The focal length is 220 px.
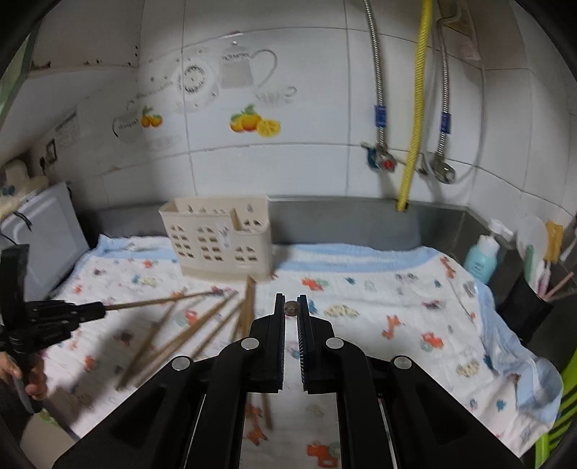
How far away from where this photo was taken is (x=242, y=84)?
0.336 metres

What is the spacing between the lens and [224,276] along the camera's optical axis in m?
0.398

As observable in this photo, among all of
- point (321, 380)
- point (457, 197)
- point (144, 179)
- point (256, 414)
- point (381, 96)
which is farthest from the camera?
point (144, 179)

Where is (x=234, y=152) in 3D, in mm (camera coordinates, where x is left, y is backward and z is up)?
(108, -414, 189)

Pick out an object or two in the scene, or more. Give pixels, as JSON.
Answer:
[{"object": "light blue pump bottle", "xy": [481, 256]}]

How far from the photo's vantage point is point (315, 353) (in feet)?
0.255

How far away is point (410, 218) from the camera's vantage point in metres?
0.432

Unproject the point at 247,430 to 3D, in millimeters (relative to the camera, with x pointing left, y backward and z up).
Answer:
(46, -184, -210)

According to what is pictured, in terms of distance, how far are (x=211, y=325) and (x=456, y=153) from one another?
0.589 metres

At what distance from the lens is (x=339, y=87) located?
327 mm

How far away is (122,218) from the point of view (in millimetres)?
487

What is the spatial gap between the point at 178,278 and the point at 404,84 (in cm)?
59.5

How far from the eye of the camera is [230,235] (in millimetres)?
346

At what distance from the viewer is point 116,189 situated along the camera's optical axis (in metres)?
0.471

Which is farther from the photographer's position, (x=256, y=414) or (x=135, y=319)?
(x=135, y=319)

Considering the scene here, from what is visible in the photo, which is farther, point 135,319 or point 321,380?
point 135,319

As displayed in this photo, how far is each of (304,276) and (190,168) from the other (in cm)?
33.6

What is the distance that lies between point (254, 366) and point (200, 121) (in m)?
0.460
